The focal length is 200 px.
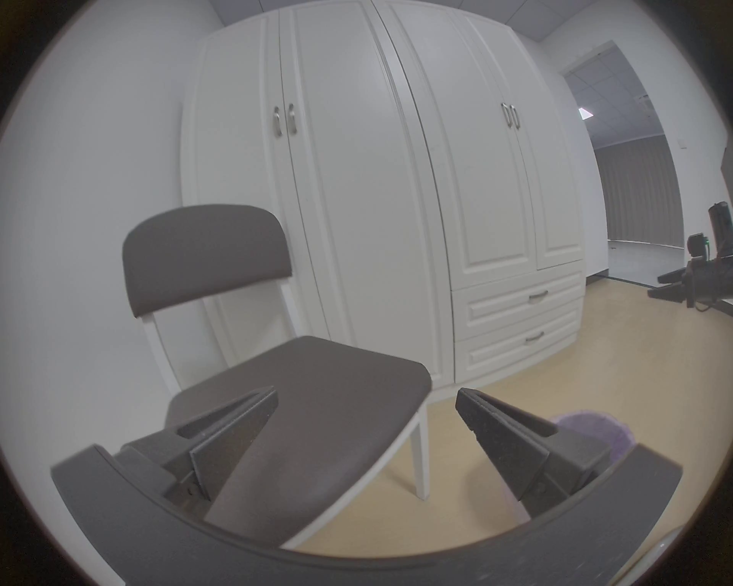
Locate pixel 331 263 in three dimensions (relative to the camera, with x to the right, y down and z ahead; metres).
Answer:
(-0.095, -0.085, 0.547)

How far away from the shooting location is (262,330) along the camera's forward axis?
56.7 cm

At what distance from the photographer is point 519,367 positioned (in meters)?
0.703

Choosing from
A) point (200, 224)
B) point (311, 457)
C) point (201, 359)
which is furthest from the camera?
point (201, 359)

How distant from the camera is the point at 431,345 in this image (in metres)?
0.628

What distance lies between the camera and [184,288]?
308 mm

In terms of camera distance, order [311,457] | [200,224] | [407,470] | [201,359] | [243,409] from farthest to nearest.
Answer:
[201,359], [407,470], [200,224], [311,457], [243,409]

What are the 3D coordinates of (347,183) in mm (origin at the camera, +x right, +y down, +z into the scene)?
(-49, -304, 504)

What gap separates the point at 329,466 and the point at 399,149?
0.686 m

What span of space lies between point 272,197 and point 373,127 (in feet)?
1.170

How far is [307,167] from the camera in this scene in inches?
19.04

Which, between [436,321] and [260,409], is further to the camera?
[436,321]

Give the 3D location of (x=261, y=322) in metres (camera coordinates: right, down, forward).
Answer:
(-0.319, 0.090, 0.562)

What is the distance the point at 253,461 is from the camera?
0.490 feet

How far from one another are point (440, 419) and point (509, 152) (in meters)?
0.993

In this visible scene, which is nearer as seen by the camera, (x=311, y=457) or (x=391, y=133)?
(x=311, y=457)

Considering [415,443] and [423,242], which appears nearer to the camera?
[415,443]

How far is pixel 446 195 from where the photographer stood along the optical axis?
52.9 centimetres

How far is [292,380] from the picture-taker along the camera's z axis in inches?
11.80

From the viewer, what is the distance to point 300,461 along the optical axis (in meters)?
0.153

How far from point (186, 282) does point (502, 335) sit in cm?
95.3

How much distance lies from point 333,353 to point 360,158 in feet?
1.681

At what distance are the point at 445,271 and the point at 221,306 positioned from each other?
71.2 centimetres
